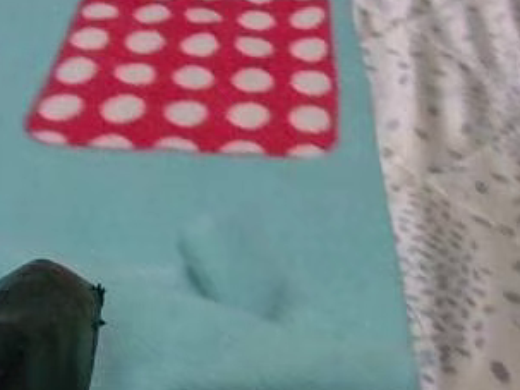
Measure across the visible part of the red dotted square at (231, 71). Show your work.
True size ≈ 13.5 cm
Edges: (50, 68), (334, 74)
Size in pixels = sqrt((334 - 50)^2 + (74 - 68)^2) = 284 px
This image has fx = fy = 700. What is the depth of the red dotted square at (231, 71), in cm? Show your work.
Distance = focal length * true size / size in pixels = 700 * 13.5 / 284 = 33.3 cm
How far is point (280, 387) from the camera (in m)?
0.20
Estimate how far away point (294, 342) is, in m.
0.21
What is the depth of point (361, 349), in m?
0.21
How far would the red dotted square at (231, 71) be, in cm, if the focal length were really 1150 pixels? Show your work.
Distance = focal length * true size / size in pixels = 1150 * 13.5 / 284 = 54.7 cm
